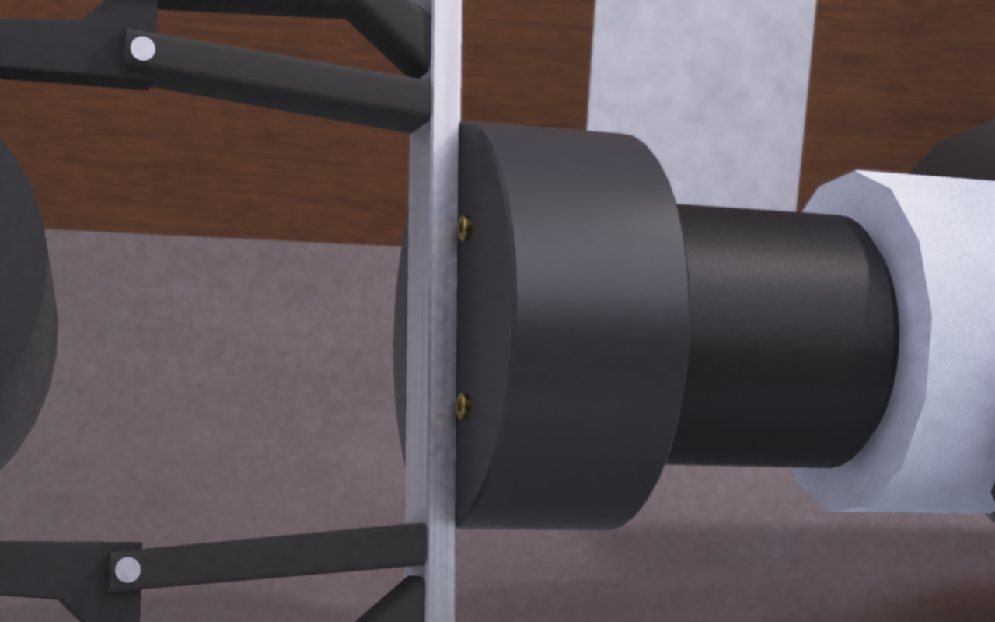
Question: distance camera the spot at pixel column 40, row 79
A: 0.369 meters B: 0.175 meters C: 0.083 meters
Answer: A

Question: dist the spot at pixel column 769, row 260 to the spot at pixel column 975, row 214?
A: 0.047 meters B: 0.076 meters C: 0.029 meters
Answer: A

Question: Say the depth of the spot at pixel column 975, row 214.
A: 0.857 meters B: 1.841 meters C: 0.399 meters
Answer: C

Question: Check whether the distance from the camera to the spot at pixel column 817, row 438 exceeds 0.87 meters.
A: No B: Yes
Answer: A

